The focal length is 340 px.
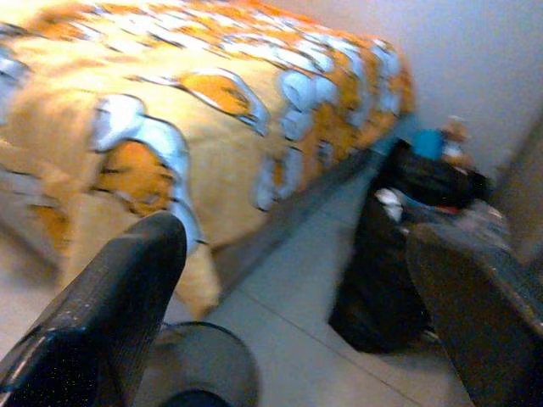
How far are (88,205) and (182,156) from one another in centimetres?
18.2

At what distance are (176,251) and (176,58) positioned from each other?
729mm

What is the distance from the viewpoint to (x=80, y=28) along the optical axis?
85.2cm

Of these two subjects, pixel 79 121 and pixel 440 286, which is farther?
pixel 79 121

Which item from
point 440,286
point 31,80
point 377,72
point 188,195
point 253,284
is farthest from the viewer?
point 377,72

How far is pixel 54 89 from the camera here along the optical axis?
0.61 m

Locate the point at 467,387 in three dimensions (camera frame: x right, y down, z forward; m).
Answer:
(0.043, 0.041, 0.077)

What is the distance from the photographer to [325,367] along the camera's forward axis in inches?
33.81

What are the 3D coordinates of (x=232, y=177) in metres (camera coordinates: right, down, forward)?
(-0.071, -0.043, 0.643)

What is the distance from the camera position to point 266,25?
1.20 metres

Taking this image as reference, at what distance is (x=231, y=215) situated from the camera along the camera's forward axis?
67.2 centimetres

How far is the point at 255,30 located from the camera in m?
1.09

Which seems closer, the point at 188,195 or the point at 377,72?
the point at 188,195

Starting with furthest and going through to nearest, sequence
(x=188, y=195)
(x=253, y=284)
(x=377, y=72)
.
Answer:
(x=377, y=72) → (x=253, y=284) → (x=188, y=195)

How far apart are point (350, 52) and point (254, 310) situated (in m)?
0.83

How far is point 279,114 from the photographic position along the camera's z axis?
2.443 ft

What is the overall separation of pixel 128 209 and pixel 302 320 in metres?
0.59

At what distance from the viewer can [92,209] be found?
22.75 inches

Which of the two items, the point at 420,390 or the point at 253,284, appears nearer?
the point at 420,390

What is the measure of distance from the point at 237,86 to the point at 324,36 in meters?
0.61

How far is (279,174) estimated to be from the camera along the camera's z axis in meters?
0.80

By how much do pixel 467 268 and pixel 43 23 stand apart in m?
1.02

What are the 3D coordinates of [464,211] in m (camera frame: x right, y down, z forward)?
(0.493, 0.027, 0.884)
